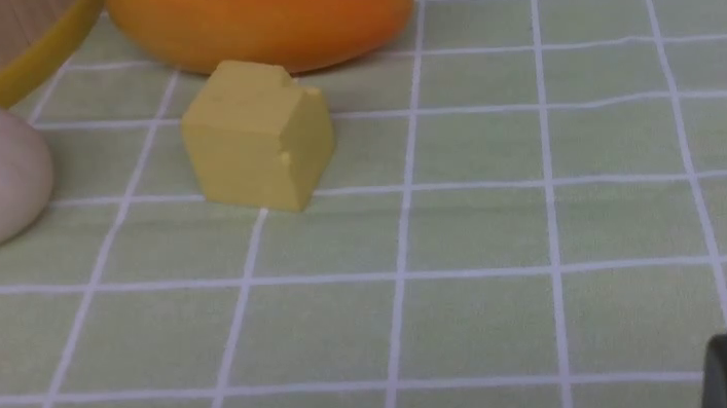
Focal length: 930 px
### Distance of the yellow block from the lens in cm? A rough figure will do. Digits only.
30

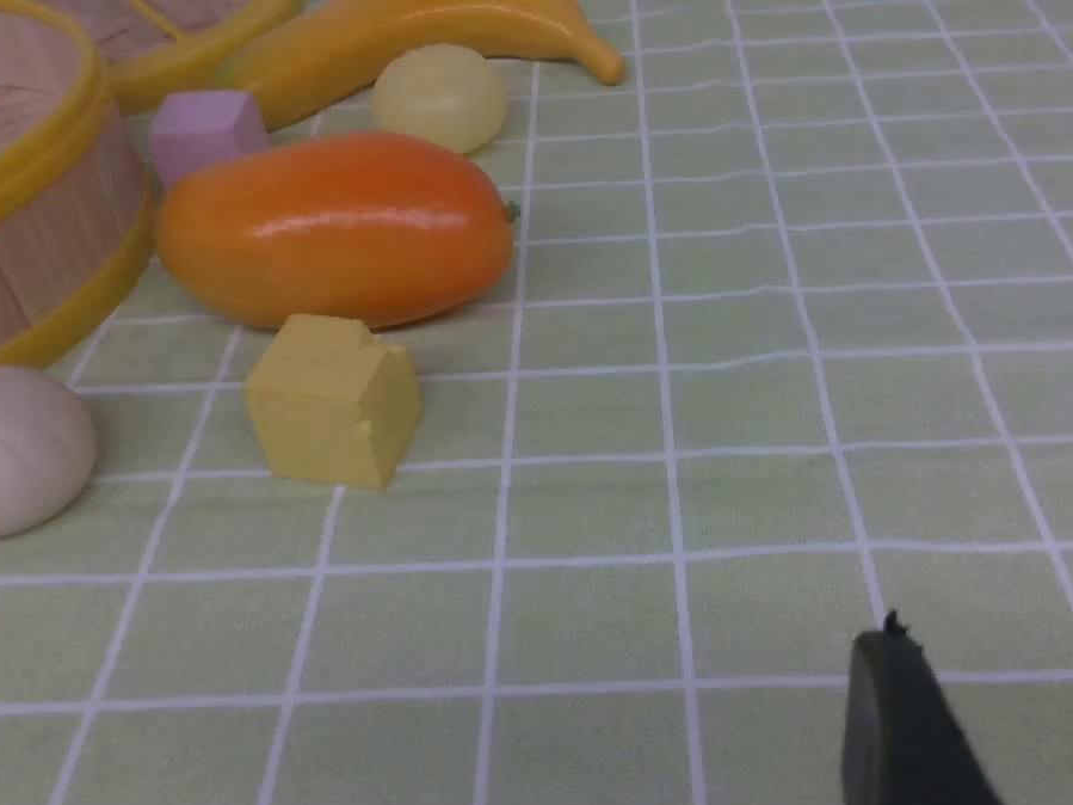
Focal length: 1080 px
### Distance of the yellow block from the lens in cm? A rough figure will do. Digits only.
30

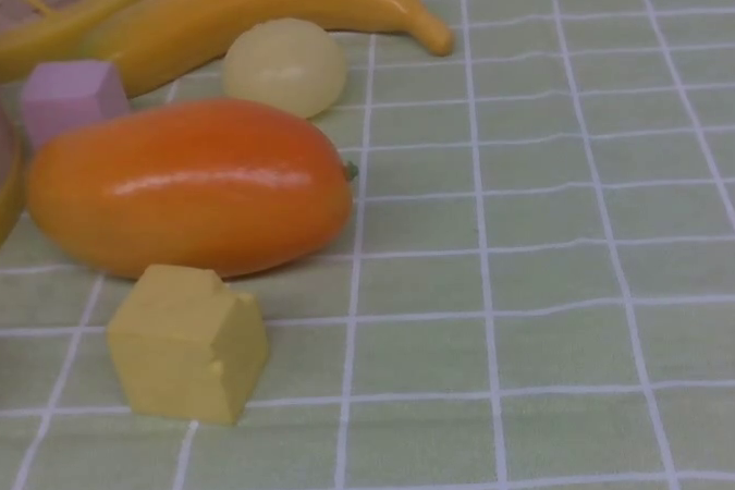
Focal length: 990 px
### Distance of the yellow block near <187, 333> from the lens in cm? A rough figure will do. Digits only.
30

